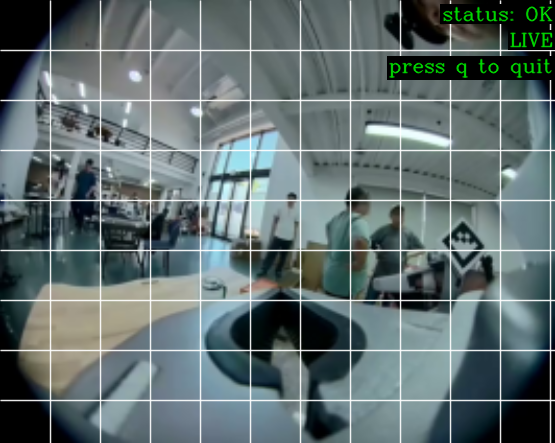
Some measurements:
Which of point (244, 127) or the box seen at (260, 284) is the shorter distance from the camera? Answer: box seen at (260, 284)
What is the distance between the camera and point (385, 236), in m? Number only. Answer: 1.34
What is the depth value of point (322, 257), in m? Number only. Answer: 2.78
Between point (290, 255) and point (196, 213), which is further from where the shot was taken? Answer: point (196, 213)
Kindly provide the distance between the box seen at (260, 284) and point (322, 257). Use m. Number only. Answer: 2.24
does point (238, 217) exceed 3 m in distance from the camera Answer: yep
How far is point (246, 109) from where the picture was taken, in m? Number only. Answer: 3.90
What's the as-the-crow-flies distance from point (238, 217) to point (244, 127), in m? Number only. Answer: 3.47
